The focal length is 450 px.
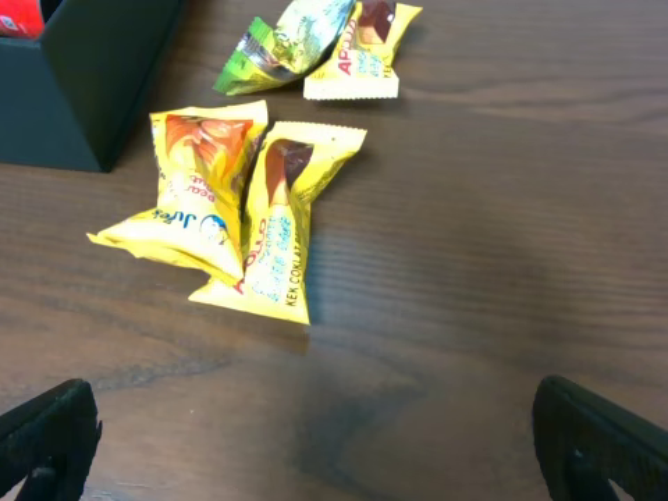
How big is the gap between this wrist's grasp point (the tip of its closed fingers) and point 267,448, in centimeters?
9.3

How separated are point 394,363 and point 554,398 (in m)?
0.112

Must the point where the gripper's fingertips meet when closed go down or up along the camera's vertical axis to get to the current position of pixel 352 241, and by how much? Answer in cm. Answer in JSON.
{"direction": "up", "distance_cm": 3.9}

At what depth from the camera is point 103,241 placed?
0.184m

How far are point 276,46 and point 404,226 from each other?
12.6 centimetres

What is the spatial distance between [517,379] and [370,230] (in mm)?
95

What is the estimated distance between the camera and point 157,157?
20.7 cm

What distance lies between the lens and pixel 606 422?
2.96 inches

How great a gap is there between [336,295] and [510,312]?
8.2cm

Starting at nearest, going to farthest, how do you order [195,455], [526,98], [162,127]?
[195,455]
[162,127]
[526,98]

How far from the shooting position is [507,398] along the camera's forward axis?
0.194 m

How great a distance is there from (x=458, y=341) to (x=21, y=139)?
0.770ft

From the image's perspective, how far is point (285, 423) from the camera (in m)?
0.180

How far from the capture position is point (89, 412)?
0.093 meters

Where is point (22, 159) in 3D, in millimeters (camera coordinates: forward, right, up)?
(230, -167, 49)

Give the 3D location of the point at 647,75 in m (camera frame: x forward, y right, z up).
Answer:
(0.319, 0.215, 0.120)

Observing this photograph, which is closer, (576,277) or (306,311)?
(306,311)

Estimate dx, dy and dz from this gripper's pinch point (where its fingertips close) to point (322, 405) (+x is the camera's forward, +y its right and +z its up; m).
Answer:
(0.090, 0.001, -0.029)

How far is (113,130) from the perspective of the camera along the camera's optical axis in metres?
0.242

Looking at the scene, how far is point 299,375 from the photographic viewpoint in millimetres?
191

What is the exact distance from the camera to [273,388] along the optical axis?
0.614ft

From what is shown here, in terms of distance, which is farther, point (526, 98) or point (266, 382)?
point (526, 98)

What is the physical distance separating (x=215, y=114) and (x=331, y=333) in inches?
5.25

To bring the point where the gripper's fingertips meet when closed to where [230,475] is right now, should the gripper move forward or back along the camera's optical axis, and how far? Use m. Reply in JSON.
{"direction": "forward", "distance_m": 0.074}

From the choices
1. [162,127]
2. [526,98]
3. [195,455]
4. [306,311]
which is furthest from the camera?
[526,98]

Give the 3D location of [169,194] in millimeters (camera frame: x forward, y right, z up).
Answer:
(189, -71, 24)

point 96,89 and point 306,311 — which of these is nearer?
point 306,311
